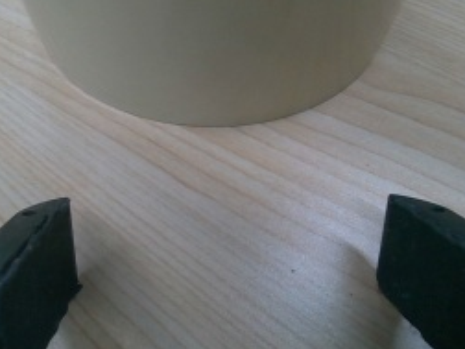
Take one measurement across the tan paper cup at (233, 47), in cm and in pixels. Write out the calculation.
Physical span: about 10.5 cm
Edge pixels: (47, 47), (377, 47)
Span in the image = 377 - 47 = 330 px
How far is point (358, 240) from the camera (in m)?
0.108
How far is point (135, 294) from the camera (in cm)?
10.1
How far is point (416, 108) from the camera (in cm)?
13.0
